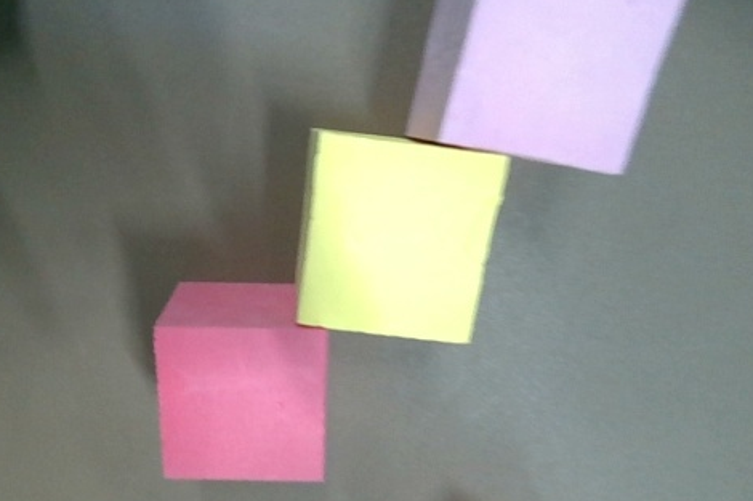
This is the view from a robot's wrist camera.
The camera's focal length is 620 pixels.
The span of the yellow block at (x=399, y=210) from edge to edge is 2.4 in.
For the pink block at (x=242, y=373), the width is 2.3 in.
The pink block at (x=242, y=373) has a depth from the camera of 8.4 in.
